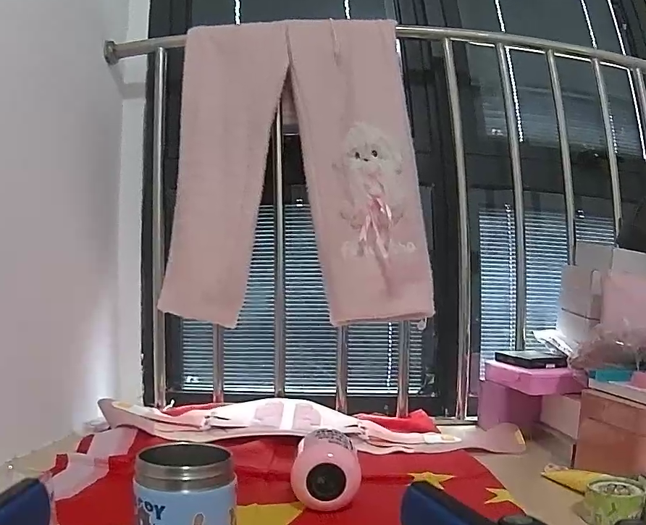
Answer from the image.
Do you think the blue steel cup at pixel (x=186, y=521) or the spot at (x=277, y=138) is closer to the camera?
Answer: The blue steel cup at pixel (x=186, y=521)
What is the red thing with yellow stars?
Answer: It is a red cloth that looks like a flag.
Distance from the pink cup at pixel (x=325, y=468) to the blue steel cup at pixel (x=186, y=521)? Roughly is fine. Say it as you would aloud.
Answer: Ten inches
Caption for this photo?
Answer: Pink fuzzy pants hang over a metal railing by a window, with assorted items on the surface below.
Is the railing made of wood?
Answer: No, it's shiny metal.
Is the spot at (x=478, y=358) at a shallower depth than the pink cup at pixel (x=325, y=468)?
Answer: No
